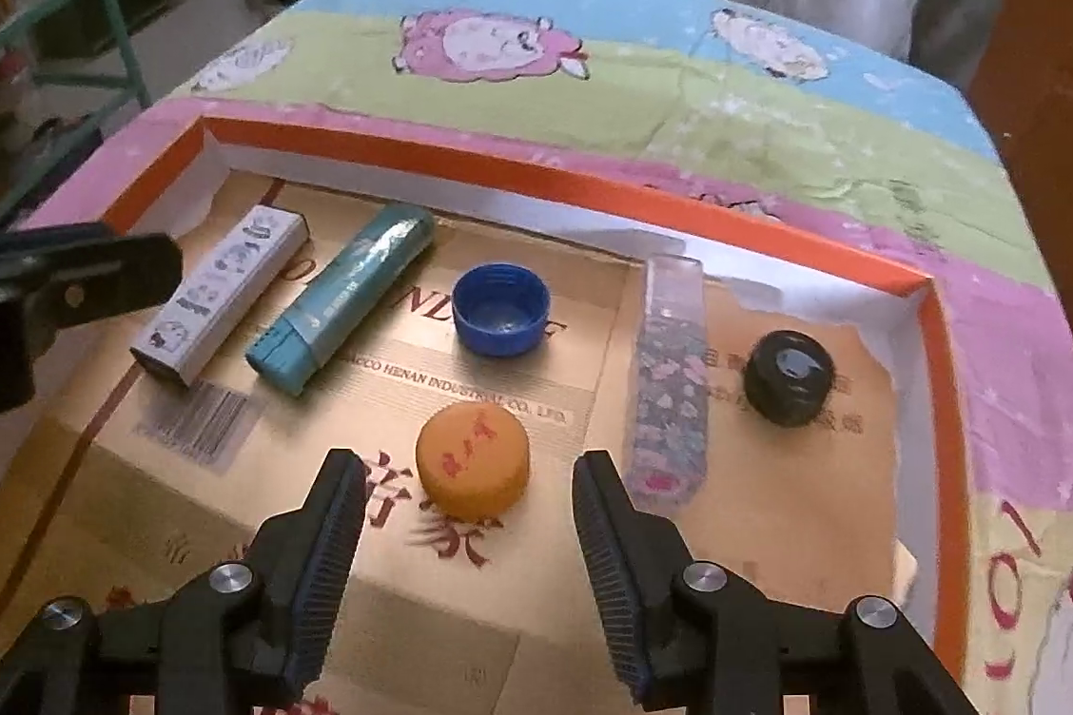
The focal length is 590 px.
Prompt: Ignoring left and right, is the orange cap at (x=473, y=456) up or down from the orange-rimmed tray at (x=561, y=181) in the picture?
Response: down

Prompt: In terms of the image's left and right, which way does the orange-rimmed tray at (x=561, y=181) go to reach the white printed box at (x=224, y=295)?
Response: left

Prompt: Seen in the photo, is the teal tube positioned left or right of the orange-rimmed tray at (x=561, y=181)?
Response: left

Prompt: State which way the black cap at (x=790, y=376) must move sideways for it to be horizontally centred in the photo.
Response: left

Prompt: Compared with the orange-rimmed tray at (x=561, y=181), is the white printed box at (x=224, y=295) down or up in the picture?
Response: down

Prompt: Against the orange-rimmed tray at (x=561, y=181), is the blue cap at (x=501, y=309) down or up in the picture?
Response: down

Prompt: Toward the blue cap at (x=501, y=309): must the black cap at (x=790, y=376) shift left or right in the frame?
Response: left

